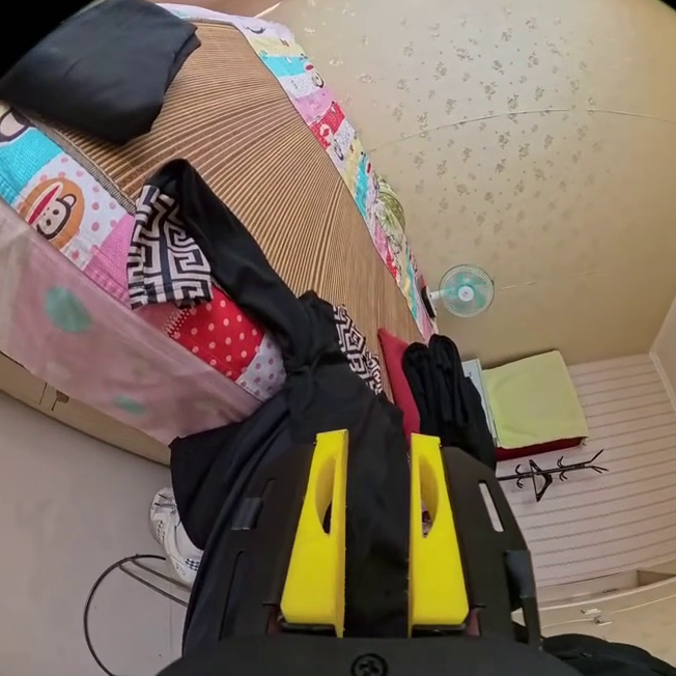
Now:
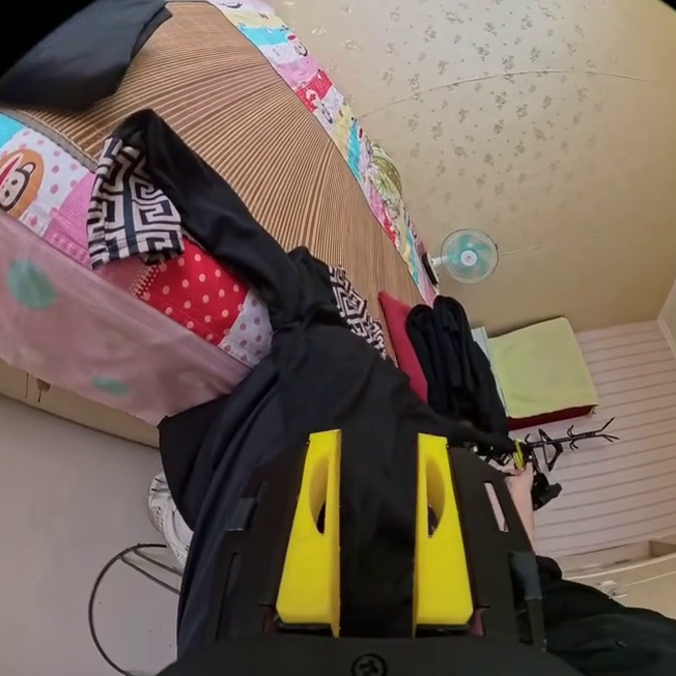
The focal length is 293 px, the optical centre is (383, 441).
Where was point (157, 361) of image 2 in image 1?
[178, 389]
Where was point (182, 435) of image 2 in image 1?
[193, 456]
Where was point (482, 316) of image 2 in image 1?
[477, 349]
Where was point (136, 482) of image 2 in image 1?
[140, 495]
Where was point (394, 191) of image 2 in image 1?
[397, 227]
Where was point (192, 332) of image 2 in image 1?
[214, 368]
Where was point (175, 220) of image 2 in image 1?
[206, 270]
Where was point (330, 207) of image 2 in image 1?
[337, 248]
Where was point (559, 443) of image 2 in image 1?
[549, 473]
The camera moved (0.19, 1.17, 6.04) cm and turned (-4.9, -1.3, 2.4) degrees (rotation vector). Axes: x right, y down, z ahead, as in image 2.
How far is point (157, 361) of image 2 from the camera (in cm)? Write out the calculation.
Same point in image 1: (178, 389)
Lens distortion: too large to triangulate
Depth ~ 33.8 cm
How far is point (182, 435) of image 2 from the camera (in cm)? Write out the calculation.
Same point in image 1: (193, 456)
Lens distortion: too large to triangulate
Depth ~ 47.3 cm
